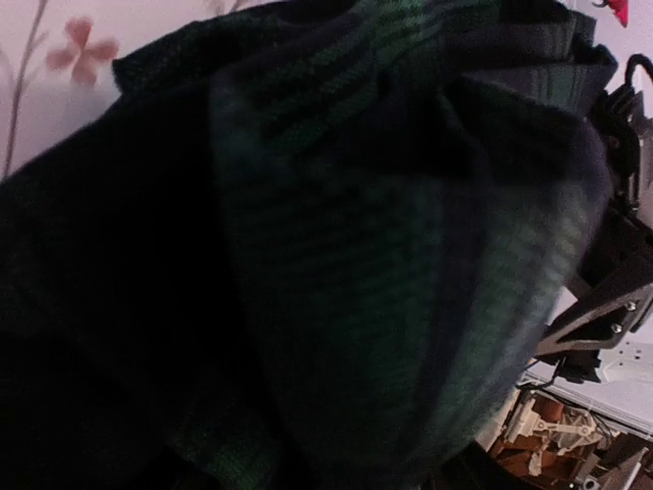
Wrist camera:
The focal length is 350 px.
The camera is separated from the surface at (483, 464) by 5.9cm.
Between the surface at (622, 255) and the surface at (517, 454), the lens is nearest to the surface at (622, 255).
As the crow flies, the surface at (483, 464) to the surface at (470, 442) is 0.8cm.
